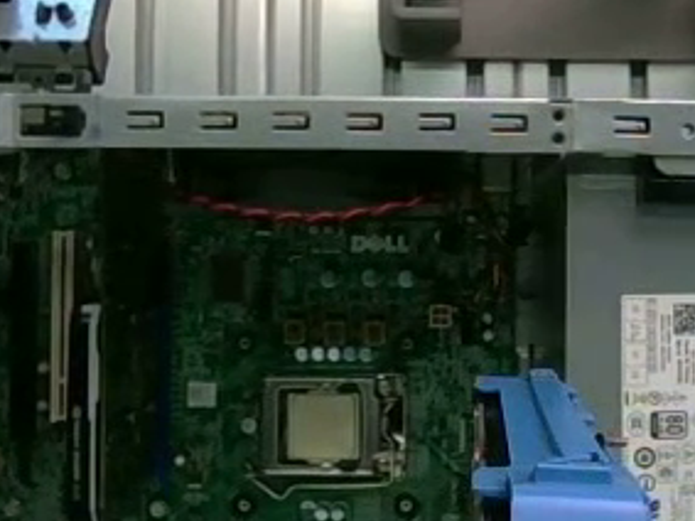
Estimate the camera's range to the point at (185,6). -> 476 mm
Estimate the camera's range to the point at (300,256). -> 455 mm
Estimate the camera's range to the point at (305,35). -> 470 mm
